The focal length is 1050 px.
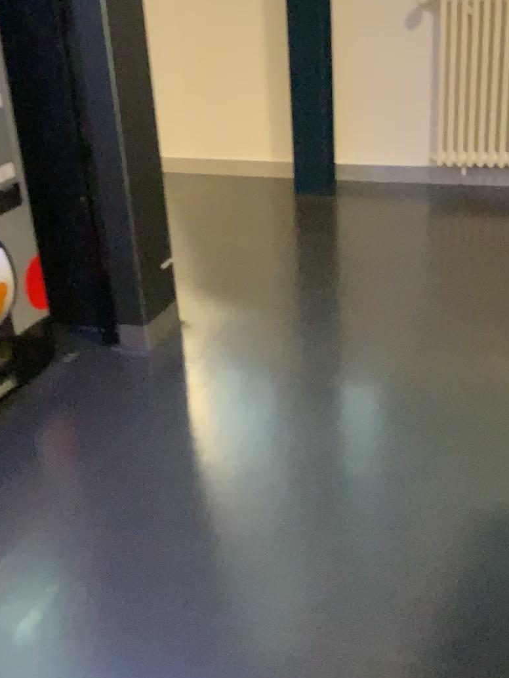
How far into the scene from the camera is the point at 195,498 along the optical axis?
101 inches

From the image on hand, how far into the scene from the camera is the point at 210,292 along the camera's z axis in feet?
12.4

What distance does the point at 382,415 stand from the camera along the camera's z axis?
9.53 feet

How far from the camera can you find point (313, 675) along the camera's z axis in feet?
6.48

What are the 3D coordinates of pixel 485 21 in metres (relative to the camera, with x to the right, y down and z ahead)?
(0.98, -1.34, 4.56)

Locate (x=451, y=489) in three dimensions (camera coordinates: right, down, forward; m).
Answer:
(0.48, 0.37, 2.55)

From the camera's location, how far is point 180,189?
493 cm

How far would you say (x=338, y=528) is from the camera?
2.42 meters

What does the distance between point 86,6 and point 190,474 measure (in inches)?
55.0

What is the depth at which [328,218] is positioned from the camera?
4.52 metres

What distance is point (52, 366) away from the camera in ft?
11.0

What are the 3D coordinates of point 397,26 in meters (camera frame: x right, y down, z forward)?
(0.63, -1.37, 4.72)

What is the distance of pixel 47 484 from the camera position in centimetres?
268
